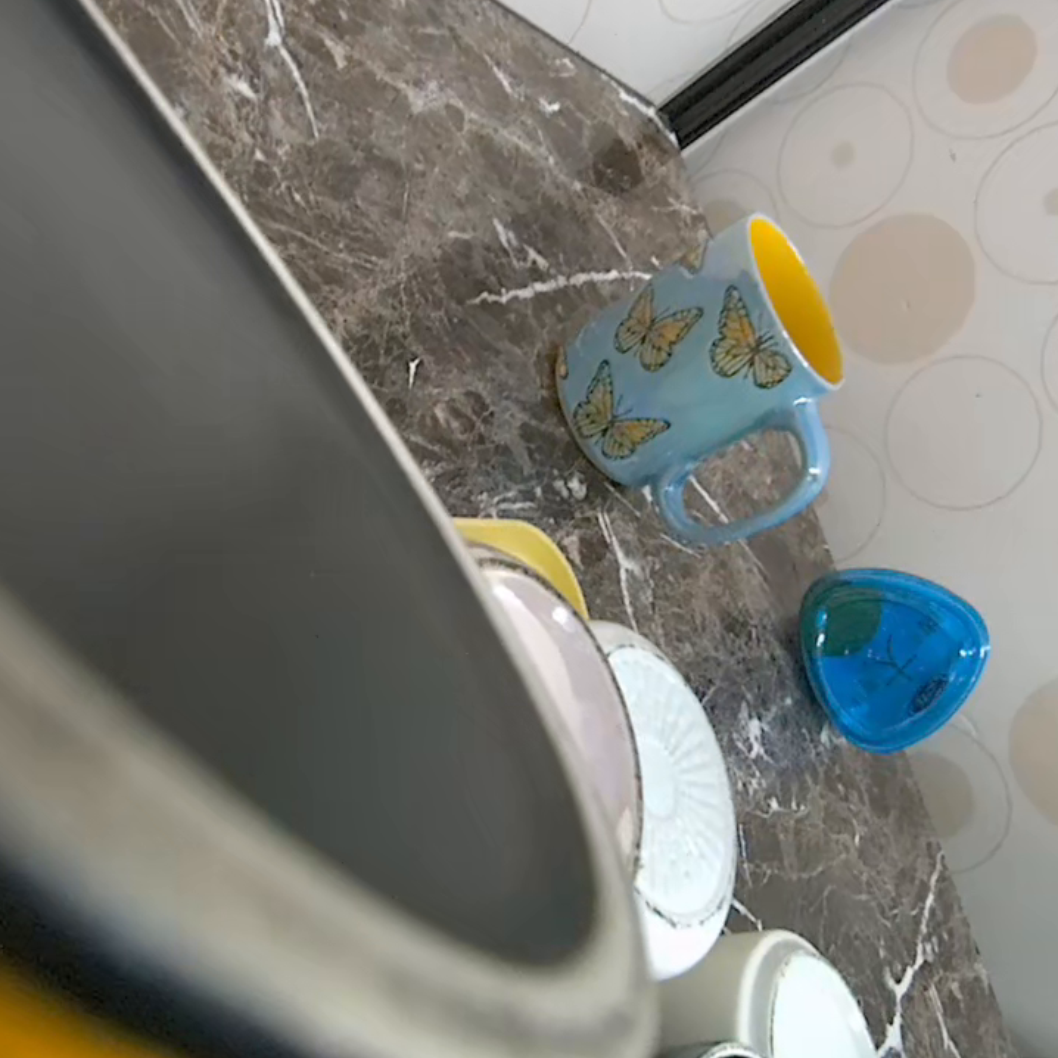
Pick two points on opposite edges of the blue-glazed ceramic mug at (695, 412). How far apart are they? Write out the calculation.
Real size: about 13.0 cm
Edge pixels: (603, 470), (833, 327)
Size in the image = sqrt((833 - 603)^2 + (470 - 327)^2) = 271 px
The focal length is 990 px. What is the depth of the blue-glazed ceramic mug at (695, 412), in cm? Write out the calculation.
Distance = focal length * real size / size in the image = 990 * 13.0 / 271 = 47.5 cm
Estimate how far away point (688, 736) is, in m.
0.299
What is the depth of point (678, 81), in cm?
82.1
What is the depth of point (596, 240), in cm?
60.2
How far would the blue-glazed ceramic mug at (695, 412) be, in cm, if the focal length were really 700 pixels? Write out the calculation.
Distance = focal length * real size / size in the image = 700 * 13.0 / 271 = 33.6 cm
